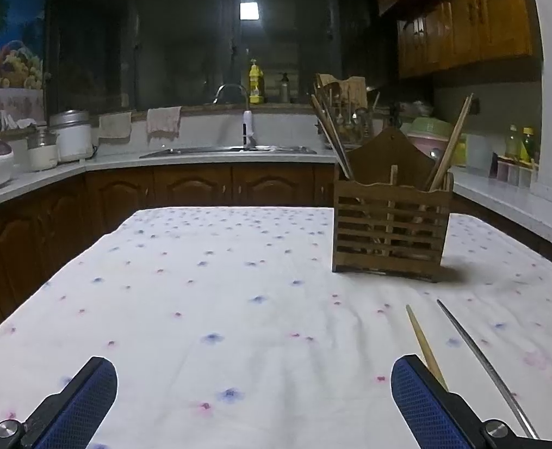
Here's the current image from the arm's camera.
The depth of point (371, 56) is 76.4 inches.
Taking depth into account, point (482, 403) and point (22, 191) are 51.7 inches apart.
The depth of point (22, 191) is 36.9 inches.
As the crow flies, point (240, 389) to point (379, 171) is 13.0 inches.
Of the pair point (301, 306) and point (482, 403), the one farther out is point (301, 306).
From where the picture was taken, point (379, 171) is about 17.0 inches away.
